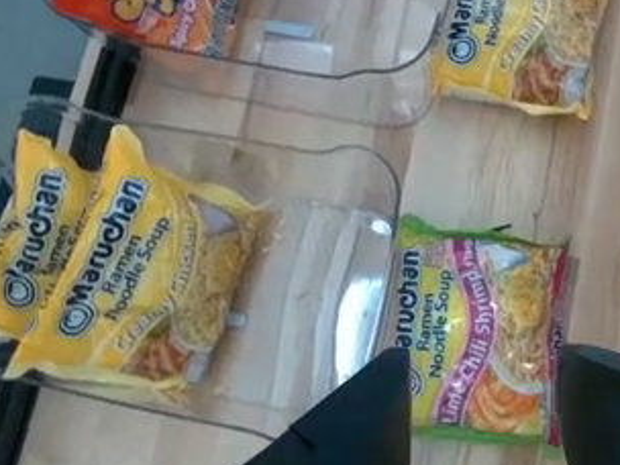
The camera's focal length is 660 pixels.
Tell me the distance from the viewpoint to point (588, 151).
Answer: Around 0.45 meters.
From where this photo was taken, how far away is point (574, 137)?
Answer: Around 0.45 meters.
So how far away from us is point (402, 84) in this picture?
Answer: Around 0.50 meters.
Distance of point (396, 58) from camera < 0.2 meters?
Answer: No.
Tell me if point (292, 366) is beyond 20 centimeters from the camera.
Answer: Yes.
